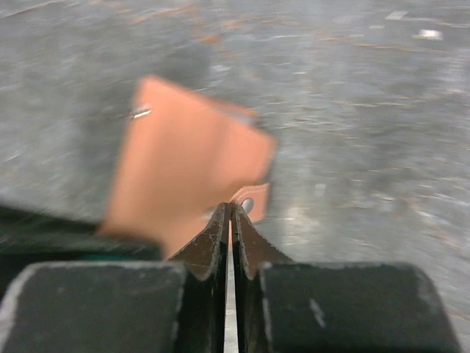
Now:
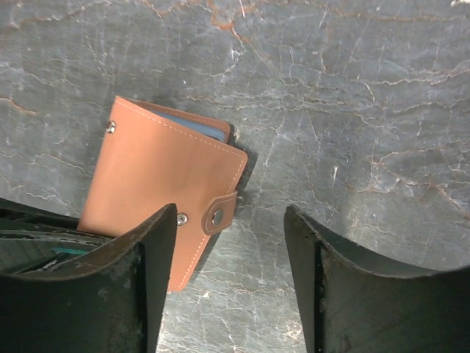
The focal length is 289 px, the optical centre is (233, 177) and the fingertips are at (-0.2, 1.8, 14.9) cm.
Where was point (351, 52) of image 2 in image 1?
[334, 74]
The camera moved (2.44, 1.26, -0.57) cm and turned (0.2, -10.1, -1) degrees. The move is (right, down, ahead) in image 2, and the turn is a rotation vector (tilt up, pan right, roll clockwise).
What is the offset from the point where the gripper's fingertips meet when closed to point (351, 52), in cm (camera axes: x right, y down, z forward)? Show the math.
Same point in image 1: (334, 74)
Lens distortion: small
With the camera's turn undone = (334, 74) rotated by (-0.2, 10.1, 1) degrees = (397, 69)
Parallax in x = 397 - 351 = 46 px
Pixels from centre = 397 - 233 = 164 px
Depth = (focal length * move right - pixels from centre * move ahead) / parallax = (289 * 2.44 - 164 * (-0.57)) / 46 = (705.16 - (-93.48)) / 46 = 798.64 / 46 = 17.4 cm
Right of the camera = (x - centre x) * depth / focal length = (351 - 233) * 17.4 / 289 = 7.1 cm
Down from the camera = (y - centre y) * depth / focal length = (52 - 177) * 17.4 / 289 = -7.5 cm
From the fingertips = (right, down, depth) - fingertips = (7.1, -7.5, 17.4) - (-0.2, 1.8, 14.9) = (7.3, -9.3, 2.5) cm
Between the fingers? no
